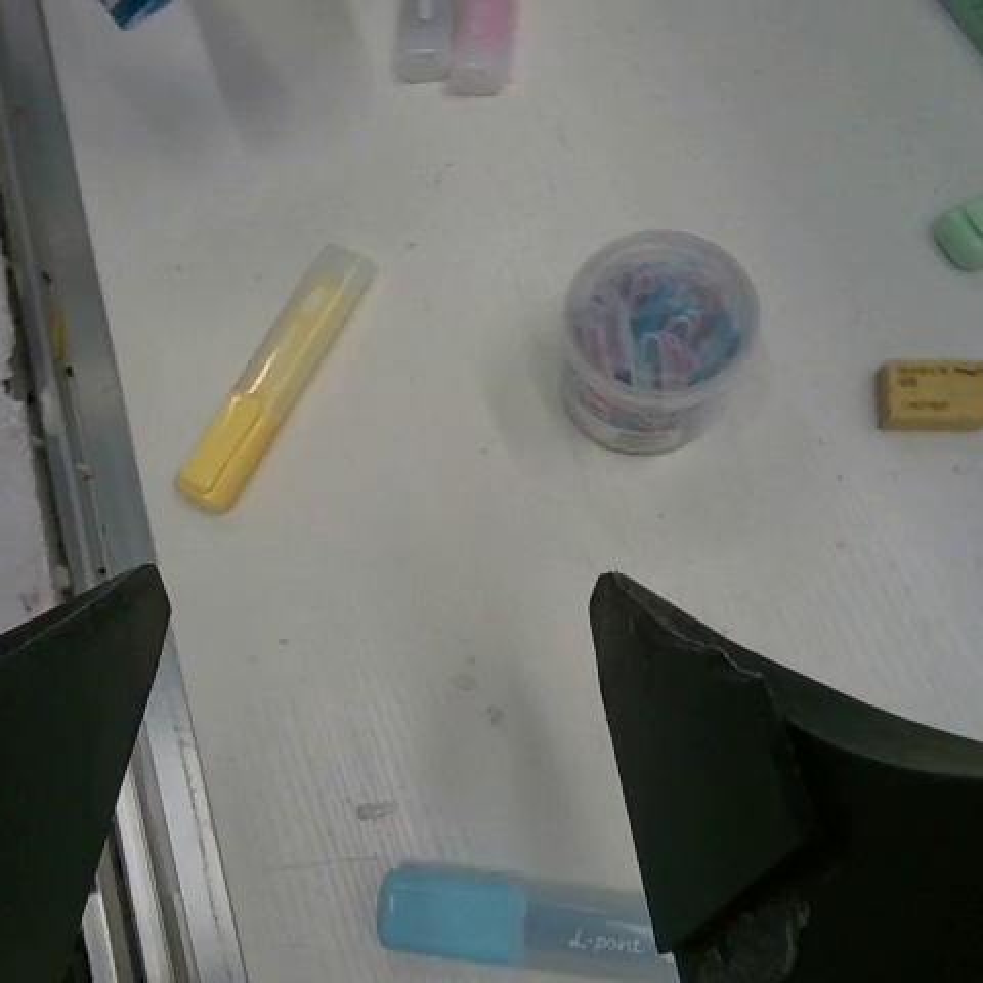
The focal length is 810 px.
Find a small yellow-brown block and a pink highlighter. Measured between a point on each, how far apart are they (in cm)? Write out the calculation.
Small yellow-brown block: at (922, 394), depth ≈ 26.8 cm
Pink highlighter: at (480, 52), depth ≈ 33.8 cm
Gap in the image plane ≈ 21.1 cm
Depth gap = 33.8 - 26.8 = 7.0 cm
Total distance = √(gap in the image plane² + depth gap²) = √(21.1² + 7.0²) = 22.2 cm
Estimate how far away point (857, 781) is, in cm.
6.4
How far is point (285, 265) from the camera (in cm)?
33.9
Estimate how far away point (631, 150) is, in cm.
32.6
